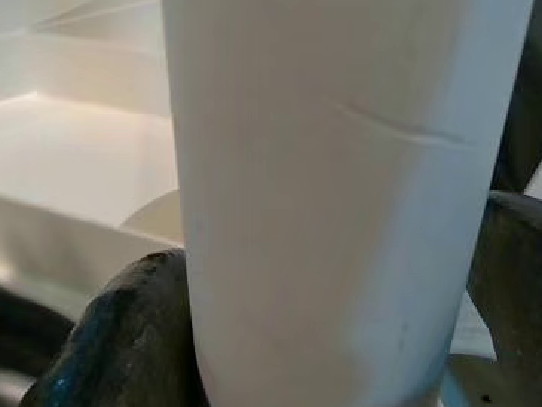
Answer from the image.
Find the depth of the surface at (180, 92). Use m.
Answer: approximately 0.06 m
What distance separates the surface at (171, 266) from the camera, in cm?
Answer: approximately 7 cm
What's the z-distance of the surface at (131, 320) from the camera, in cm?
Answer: approximately 7 cm
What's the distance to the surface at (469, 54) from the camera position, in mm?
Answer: approximately 54 mm
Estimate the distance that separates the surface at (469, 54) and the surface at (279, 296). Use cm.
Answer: approximately 3 cm
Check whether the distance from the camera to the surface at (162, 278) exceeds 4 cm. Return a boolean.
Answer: true
